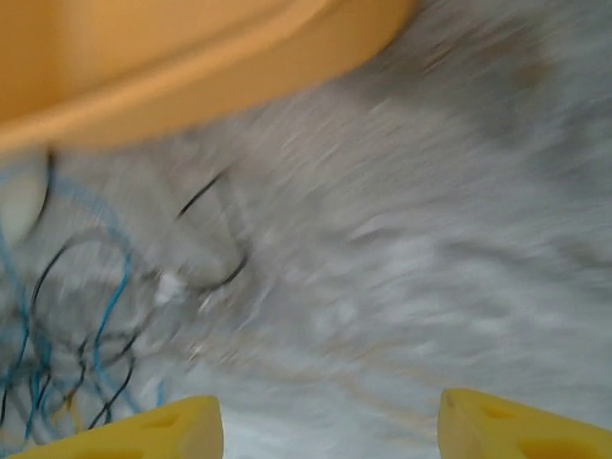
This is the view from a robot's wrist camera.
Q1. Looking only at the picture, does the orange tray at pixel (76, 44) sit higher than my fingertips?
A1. yes

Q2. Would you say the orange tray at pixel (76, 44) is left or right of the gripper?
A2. left

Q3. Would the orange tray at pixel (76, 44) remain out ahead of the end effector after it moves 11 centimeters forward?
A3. yes

